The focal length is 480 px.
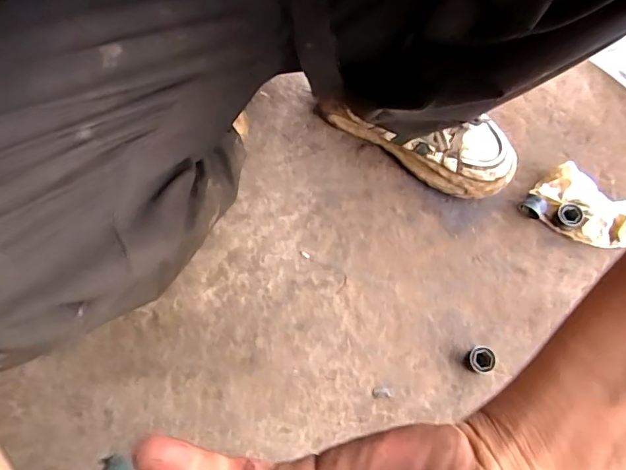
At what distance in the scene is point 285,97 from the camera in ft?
2.247

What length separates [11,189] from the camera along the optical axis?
237 millimetres

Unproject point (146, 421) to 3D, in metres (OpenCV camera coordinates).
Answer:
(-0.186, 0.209, 0.542)

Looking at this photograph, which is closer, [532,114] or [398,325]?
[398,325]

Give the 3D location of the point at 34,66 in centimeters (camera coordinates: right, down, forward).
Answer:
(-15.6, -9.5, 27.5)

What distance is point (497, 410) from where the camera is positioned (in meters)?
0.188

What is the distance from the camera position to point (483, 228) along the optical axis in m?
0.602

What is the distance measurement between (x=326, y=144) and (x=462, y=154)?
185mm

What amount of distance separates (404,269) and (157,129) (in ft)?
1.193

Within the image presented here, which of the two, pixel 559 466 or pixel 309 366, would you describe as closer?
pixel 559 466

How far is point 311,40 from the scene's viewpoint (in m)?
0.394

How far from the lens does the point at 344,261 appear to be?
59.0 centimetres

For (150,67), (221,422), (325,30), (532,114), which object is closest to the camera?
(150,67)

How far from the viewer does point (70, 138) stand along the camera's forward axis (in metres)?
0.269

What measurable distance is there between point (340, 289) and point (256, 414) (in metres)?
0.172

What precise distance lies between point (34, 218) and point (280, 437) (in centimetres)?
38.3

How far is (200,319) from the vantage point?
1.900ft

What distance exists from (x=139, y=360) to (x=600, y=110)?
699mm

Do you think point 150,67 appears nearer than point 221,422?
Yes

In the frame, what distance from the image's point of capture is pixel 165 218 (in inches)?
12.00

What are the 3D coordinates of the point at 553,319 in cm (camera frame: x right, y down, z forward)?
(27.8, 9.8, 54.0)

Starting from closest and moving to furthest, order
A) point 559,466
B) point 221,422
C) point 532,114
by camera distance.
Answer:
1. point 559,466
2. point 221,422
3. point 532,114

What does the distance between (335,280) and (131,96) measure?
1.131 ft
